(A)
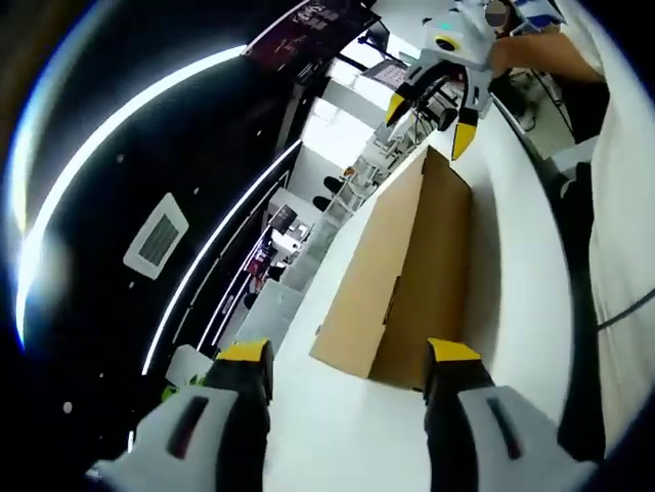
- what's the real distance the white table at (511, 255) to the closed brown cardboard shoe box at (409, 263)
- About 11.2cm.
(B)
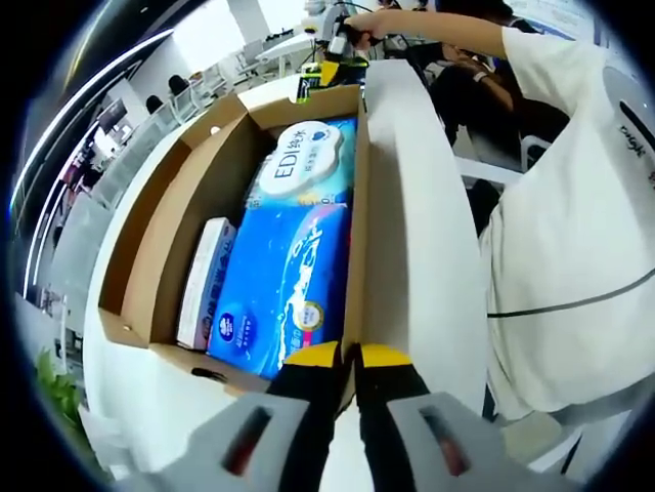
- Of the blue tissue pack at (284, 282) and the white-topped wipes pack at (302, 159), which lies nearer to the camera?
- Should be the blue tissue pack.
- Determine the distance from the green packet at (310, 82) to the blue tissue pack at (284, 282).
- Straight line: 32.2cm.
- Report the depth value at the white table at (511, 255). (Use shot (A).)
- Estimated at 16.6cm.
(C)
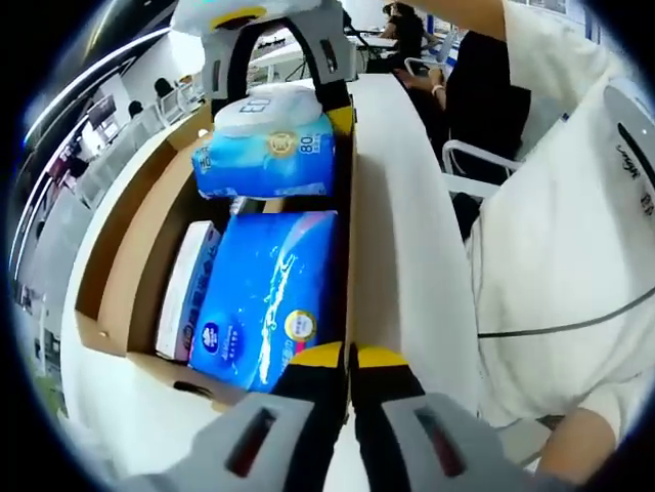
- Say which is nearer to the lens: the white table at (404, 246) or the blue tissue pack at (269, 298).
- Going with the blue tissue pack.
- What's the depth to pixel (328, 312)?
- 13.3cm or so.
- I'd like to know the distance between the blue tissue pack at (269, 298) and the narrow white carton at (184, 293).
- About 7.2cm.
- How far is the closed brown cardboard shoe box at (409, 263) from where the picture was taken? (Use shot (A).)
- Looks like 17.4cm.
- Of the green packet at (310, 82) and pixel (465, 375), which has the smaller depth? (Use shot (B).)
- That would be pixel (465, 375).
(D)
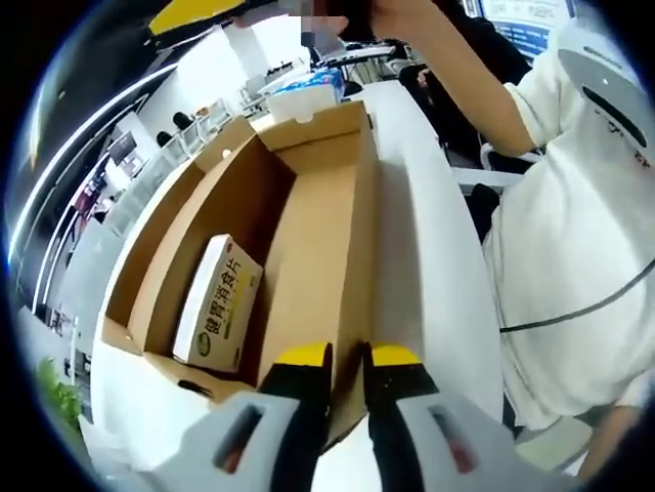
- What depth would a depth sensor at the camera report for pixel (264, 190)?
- 27.5cm, roughly.
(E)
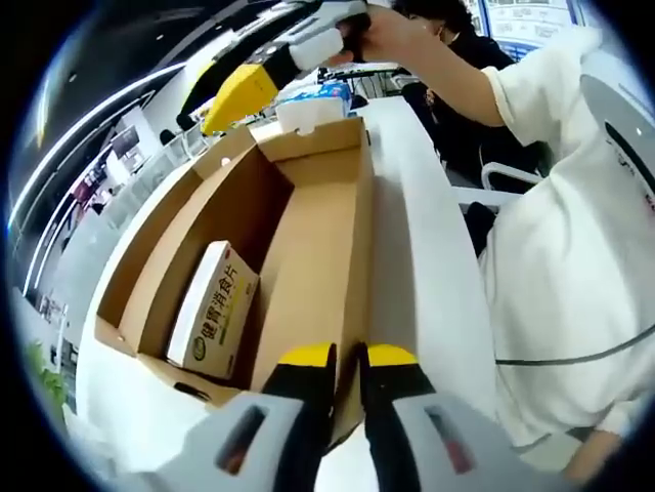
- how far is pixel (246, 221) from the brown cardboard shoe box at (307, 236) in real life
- It comes to 7.8cm.
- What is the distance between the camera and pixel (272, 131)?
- Depth: 60.1cm.
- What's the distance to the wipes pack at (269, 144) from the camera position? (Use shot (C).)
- 10.9cm.
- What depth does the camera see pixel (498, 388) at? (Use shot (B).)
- 15.4cm, roughly.
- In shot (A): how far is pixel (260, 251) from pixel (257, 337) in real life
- Best guess: 267.9cm.
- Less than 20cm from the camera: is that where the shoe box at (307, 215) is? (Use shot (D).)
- Nope
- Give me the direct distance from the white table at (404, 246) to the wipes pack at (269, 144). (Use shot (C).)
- Roughly 15.6cm.
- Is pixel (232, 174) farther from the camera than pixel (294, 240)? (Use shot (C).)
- Nope
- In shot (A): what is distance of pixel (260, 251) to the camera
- 355.6cm, roughly.
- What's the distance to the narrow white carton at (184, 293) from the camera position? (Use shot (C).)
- Roughly 12.9cm from the viewpoint.
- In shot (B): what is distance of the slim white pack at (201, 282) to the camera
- That's 15.0cm.
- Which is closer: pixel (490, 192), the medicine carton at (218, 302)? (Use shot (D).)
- The medicine carton at (218, 302) is closer to the camera.
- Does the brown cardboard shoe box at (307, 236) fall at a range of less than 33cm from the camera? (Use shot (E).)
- Yep
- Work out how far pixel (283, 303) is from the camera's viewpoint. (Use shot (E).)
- Roughly 20.2cm from the viewpoint.
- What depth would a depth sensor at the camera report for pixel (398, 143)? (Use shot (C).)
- Depth: 29.7cm.
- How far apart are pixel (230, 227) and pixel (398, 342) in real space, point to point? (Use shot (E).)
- That's roughly 20.5cm.
